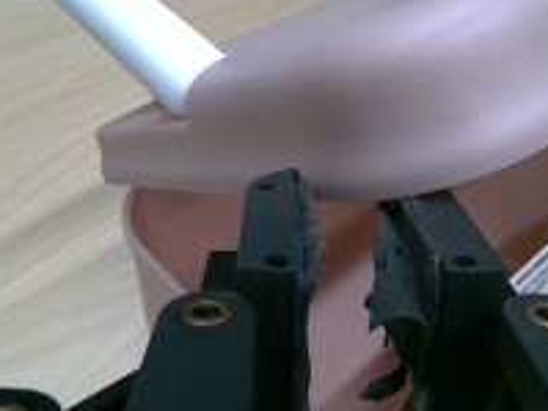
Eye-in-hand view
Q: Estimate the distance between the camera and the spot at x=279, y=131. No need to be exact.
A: 4 inches
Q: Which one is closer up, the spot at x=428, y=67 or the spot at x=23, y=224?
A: The spot at x=428, y=67
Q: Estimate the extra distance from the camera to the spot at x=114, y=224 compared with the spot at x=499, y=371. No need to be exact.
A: 11 inches
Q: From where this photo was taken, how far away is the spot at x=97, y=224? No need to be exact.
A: 14 inches
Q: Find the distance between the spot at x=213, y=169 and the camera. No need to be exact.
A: 5 inches
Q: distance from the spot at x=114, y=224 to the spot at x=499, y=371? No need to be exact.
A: 12 inches
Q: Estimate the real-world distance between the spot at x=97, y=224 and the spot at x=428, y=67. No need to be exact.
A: 12 inches
